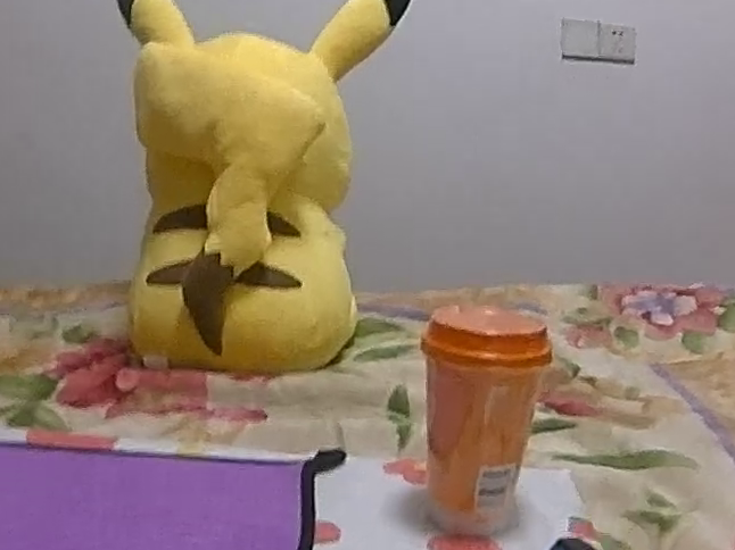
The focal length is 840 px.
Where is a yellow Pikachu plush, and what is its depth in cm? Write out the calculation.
Location: (241, 284)
Endpoints: (264, 38), (267, 373)
Size in pixels = √((267 − 264)² + (373 − 38)²) = 335 px
Physical size ≈ 35.3 cm
Distance = focal length × physical size / size in pixels = 840 × 35.3 / 335 = 88.5 cm
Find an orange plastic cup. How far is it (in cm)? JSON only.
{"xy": [488, 356], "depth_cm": 47.5}
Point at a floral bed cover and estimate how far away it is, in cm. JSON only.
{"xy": [709, 474], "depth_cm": 61.4}
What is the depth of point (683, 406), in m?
0.77
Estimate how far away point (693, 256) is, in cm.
175.9
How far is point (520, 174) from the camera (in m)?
1.76
